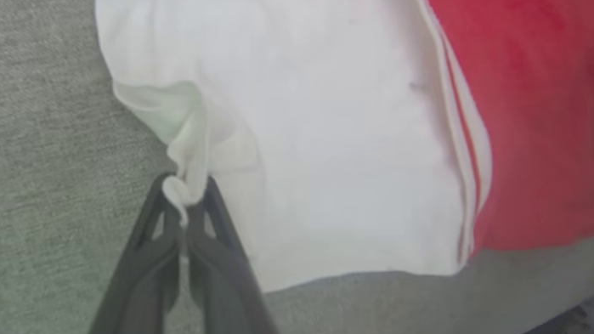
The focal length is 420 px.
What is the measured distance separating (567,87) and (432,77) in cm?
6.0

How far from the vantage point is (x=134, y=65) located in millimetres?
109

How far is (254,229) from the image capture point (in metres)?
0.126

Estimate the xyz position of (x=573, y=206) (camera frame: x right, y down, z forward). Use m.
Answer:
(0.101, 0.015, 0.178)

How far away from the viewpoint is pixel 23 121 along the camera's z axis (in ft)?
0.322

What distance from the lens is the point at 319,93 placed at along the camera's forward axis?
131mm

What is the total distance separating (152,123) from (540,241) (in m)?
0.145

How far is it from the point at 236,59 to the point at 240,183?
0.036 m

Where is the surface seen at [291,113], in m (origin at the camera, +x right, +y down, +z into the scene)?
(-0.002, -0.016, 0.128)

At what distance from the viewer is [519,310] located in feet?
0.626

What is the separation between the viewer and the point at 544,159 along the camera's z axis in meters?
0.171

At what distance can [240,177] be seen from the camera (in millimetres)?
121

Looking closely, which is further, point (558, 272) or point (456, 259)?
point (558, 272)

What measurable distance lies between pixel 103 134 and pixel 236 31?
49 millimetres

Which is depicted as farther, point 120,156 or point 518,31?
point 518,31

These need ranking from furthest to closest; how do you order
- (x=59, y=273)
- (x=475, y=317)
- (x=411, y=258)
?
(x=475, y=317)
(x=411, y=258)
(x=59, y=273)

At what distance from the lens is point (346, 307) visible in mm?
151

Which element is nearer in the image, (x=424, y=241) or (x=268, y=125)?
(x=268, y=125)

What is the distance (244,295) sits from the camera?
68mm

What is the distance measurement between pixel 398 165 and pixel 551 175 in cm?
6.6

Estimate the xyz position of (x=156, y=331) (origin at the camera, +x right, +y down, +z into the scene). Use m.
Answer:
(-0.022, 0.026, 0.063)

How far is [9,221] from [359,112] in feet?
0.351

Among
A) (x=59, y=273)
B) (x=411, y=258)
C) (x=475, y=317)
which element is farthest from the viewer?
(x=475, y=317)
